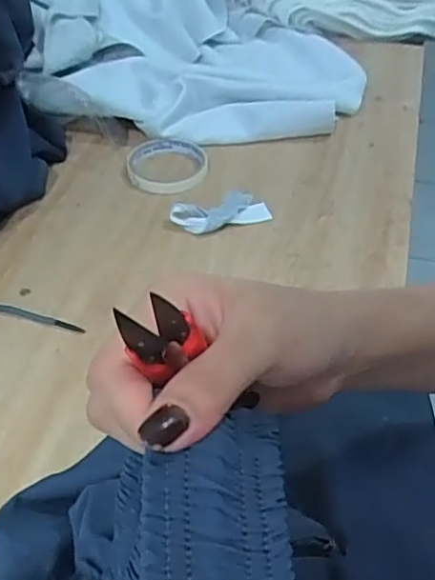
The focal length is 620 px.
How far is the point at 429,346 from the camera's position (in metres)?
0.281

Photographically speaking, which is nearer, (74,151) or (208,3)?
(74,151)

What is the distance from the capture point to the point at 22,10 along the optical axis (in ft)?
2.437

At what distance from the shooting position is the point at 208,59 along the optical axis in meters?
0.898

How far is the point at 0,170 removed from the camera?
61.4 cm

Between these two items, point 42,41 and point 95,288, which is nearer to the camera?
point 95,288

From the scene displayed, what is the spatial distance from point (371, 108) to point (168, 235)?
1.105 feet

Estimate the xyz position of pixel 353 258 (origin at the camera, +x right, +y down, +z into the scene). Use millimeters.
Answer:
(131, -28, 599)

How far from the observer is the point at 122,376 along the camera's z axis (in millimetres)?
196

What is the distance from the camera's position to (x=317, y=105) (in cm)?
73.8

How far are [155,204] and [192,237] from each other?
6.9 centimetres

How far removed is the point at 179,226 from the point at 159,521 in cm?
47.7

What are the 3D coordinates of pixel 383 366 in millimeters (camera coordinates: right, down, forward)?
(75, 35, 273)

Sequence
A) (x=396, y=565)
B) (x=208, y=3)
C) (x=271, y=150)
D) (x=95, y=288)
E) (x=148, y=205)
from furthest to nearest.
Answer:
(x=208, y=3), (x=271, y=150), (x=148, y=205), (x=95, y=288), (x=396, y=565)

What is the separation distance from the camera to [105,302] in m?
0.552

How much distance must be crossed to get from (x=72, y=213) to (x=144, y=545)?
52.4cm

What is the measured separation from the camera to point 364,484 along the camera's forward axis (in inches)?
16.53

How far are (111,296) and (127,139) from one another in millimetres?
265

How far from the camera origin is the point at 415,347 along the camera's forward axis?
27.6 cm

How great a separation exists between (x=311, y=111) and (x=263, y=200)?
0.149 meters

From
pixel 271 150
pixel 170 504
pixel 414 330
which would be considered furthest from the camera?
pixel 271 150

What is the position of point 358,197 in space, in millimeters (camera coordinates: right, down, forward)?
(149, -95, 668)
